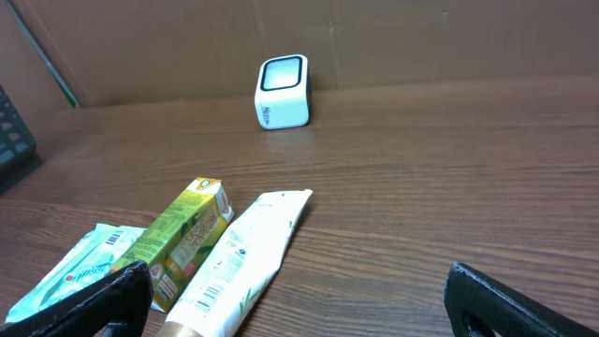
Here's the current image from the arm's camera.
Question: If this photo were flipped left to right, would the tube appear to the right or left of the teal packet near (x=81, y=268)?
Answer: left

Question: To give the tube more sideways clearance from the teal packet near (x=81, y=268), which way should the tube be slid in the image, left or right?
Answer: right

